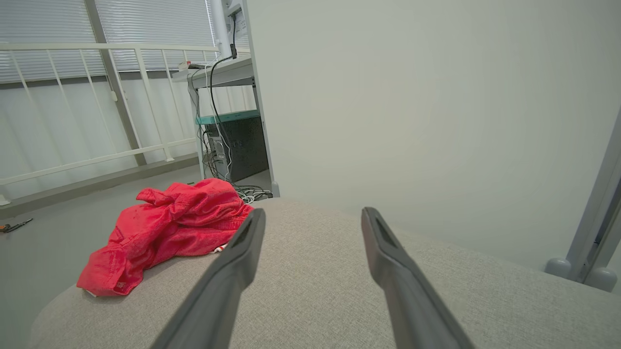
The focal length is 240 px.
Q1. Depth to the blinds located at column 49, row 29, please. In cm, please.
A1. About 163.7 cm

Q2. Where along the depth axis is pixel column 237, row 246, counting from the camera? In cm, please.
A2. About 8.4 cm

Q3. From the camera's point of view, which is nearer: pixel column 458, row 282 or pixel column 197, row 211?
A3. Pixel column 458, row 282

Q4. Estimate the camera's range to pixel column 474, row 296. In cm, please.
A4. About 25.8 cm

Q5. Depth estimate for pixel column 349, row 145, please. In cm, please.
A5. About 75.6 cm

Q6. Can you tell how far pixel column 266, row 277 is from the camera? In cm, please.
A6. About 31.7 cm

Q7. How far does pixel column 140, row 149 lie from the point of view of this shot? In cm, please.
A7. About 226.8 cm

